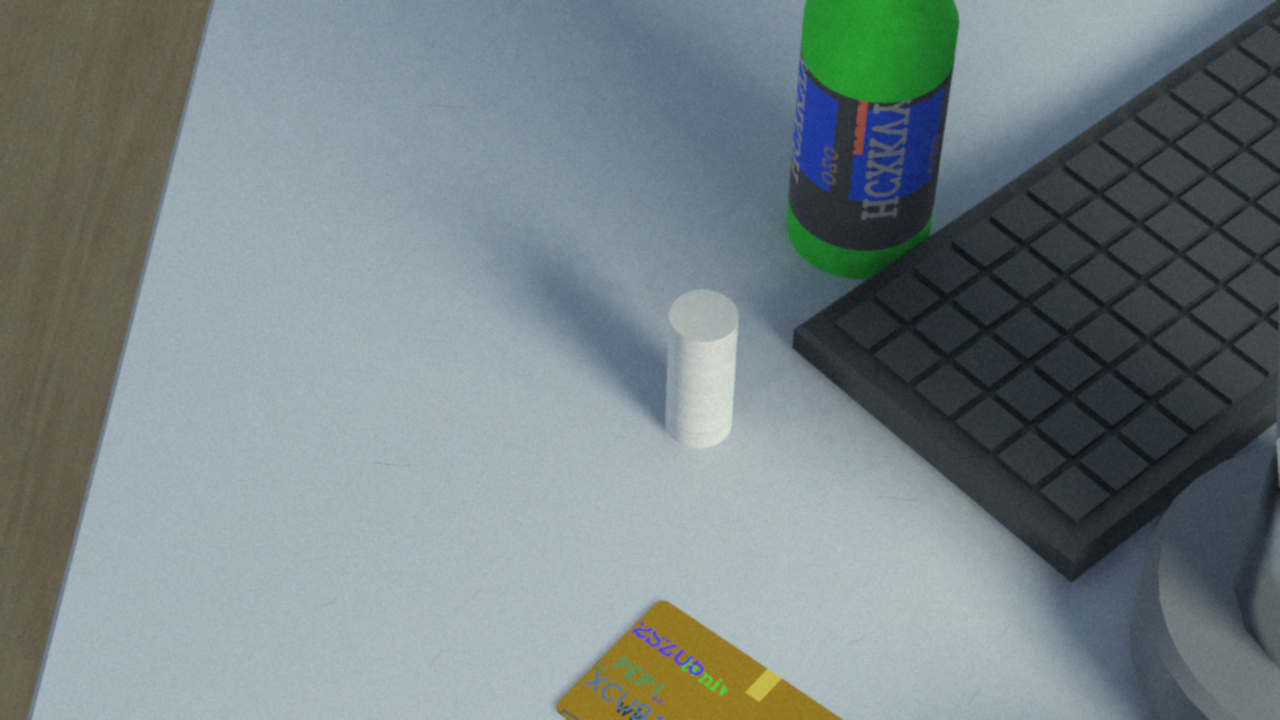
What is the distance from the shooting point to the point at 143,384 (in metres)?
0.926

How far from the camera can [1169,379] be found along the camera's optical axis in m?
0.912

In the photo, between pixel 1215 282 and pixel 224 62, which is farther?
pixel 224 62

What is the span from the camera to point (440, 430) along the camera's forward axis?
91.5 centimetres

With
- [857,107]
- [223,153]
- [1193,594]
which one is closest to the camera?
[1193,594]

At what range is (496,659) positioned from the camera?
857 millimetres

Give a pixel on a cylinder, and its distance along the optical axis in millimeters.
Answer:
[701,368], 880 millimeters

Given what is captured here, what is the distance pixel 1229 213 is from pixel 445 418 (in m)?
0.285

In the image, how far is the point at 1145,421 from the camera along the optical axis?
0.900m

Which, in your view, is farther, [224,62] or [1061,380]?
[224,62]

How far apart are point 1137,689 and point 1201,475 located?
0.072 metres

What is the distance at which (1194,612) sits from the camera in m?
0.830

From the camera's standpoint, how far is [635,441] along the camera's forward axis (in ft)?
2.997

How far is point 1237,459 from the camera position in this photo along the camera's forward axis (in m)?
0.870

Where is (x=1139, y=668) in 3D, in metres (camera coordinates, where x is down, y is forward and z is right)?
(0.095, 0.846, 0.154)

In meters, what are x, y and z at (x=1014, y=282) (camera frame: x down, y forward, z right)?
(-0.027, 0.939, 0.128)

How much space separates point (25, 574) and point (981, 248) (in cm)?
100.9

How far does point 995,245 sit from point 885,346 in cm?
6.2
